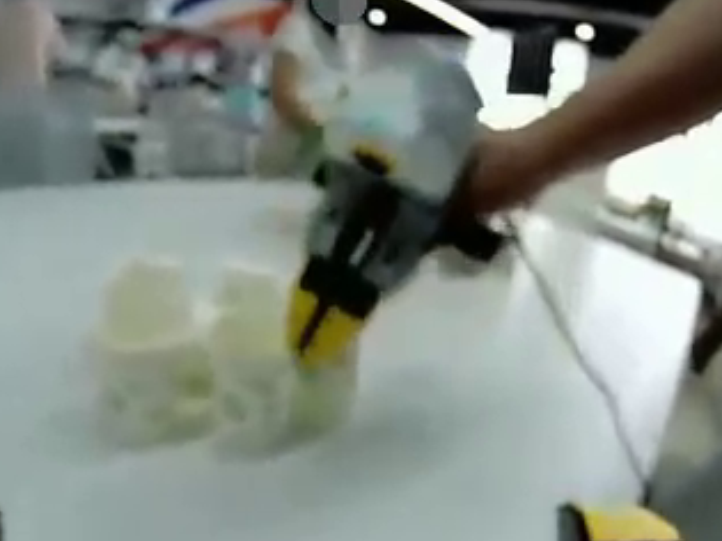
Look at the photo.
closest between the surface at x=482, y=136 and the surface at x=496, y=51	The surface at x=482, y=136
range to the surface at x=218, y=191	3.9ft
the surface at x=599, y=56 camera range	14.5ft
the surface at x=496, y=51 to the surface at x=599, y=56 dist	3.9ft
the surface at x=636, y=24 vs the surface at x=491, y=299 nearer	The surface at x=491, y=299
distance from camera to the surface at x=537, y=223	5.8ft
